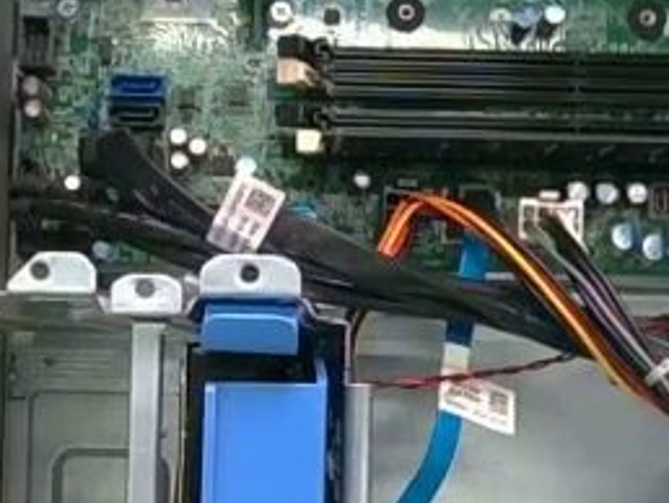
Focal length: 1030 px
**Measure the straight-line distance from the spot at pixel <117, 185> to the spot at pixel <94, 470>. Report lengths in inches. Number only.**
4.1

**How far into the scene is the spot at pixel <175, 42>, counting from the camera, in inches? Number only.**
12.8

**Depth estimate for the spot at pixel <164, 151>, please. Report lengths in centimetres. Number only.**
31.3

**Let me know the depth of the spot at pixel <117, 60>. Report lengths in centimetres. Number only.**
32.3

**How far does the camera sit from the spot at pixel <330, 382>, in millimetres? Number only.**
186

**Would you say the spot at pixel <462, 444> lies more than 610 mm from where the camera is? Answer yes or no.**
no

